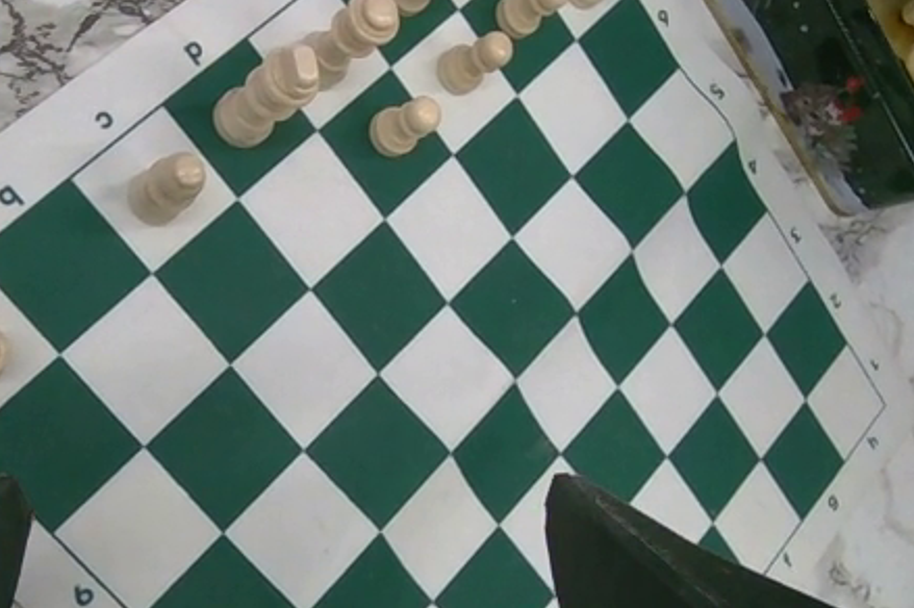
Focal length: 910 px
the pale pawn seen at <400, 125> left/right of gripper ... right
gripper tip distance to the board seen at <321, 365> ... 15 cm
